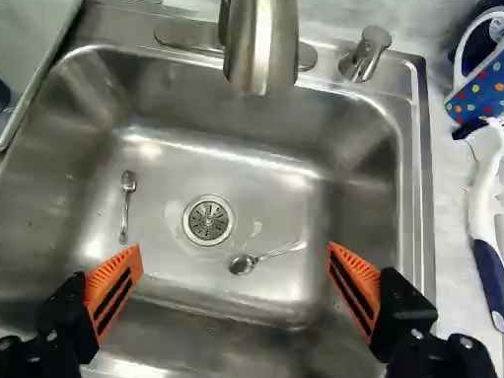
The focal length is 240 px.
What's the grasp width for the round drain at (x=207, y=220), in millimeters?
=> I'd estimate 111 mm.
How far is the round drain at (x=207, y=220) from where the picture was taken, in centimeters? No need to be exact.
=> It's 51 cm away.
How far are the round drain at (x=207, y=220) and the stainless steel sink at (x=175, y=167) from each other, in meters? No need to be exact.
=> About 0.14 m, straight-line.
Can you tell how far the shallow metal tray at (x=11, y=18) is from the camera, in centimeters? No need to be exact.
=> About 38 cm from the camera.
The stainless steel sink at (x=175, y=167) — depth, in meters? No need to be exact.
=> Maybe 0.53 m.
